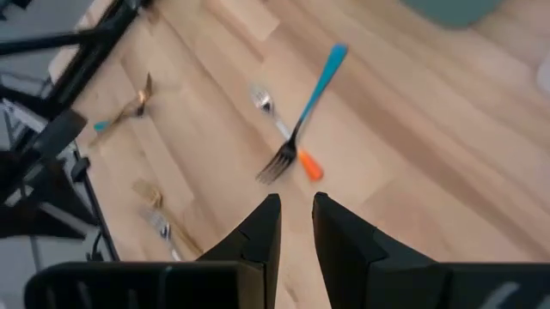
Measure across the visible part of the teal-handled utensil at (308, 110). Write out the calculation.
Real size ≈ 20.2 cm
Opposite edges: (267, 183), (346, 47)
Size in the image = √((346 − 267)² + (183 − 47)²) = 157 px
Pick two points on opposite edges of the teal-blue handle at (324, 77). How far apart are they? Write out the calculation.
Real size ≈ 10.3 cm
Opposite edges: (306, 116), (342, 43)
Size in the image = √((342 − 306)² + (116 − 43)²) = 81 px
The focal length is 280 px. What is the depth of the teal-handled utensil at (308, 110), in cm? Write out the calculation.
Distance = focal length × real size / size in the image = 280 × 20.2 / 157 = 36.0 cm
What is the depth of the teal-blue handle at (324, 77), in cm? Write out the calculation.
Distance = focal length × real size / size in the image = 280 × 10.3 / 81 = 35.6 cm
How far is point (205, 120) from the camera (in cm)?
44.1
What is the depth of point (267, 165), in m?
0.371
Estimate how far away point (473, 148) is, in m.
0.273
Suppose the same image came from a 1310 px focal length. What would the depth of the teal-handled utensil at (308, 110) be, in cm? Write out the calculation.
Distance = focal length × real size / size in the image = 1310 × 20.2 / 157 = 168.5 cm
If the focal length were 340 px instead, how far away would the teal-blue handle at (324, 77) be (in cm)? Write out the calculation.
Distance = focal length × real size / size in the image = 340 × 10.3 / 81 = 43.2 cm
